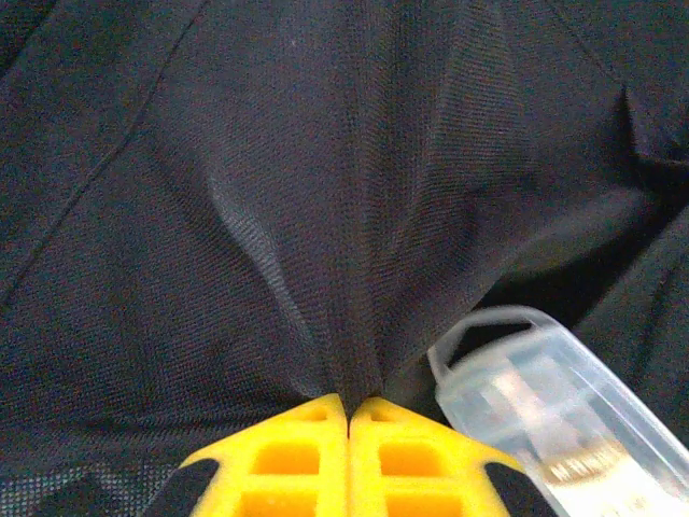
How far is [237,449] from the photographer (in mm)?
67

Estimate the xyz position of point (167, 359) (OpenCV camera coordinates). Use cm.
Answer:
(-4.8, 2.7, 11.4)

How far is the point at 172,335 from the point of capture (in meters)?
0.114

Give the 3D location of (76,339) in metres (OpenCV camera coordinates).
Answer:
(-0.074, 0.023, 0.117)

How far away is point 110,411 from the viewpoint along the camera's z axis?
0.113 metres

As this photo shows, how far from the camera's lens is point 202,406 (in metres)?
0.112

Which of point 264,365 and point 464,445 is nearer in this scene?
point 464,445

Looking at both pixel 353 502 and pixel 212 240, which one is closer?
pixel 353 502

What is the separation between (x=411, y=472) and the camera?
0.238 ft

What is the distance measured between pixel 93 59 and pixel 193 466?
0.138 metres

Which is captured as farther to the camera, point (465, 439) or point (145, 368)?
point (145, 368)

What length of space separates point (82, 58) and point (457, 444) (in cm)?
15.9

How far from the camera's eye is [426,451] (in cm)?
7.1

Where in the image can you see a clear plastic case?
(550, 415)

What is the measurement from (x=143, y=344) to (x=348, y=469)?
0.077m

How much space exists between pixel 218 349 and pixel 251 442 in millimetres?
47

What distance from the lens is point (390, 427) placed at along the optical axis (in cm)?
7.4

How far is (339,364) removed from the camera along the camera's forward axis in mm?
90
